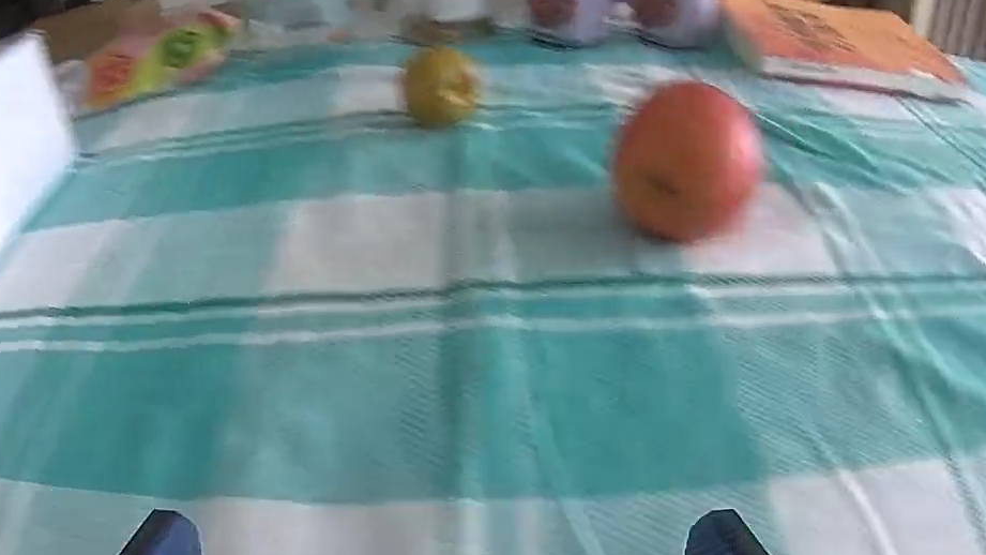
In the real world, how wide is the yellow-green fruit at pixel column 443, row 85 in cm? It measures about 4.2 centimetres.
